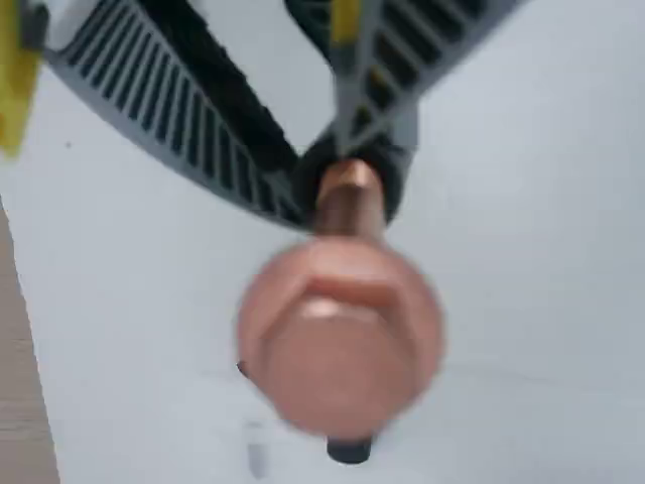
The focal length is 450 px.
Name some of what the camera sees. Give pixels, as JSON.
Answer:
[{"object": "copper bolt", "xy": [342, 334]}]

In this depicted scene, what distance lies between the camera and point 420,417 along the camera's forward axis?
0.33 metres
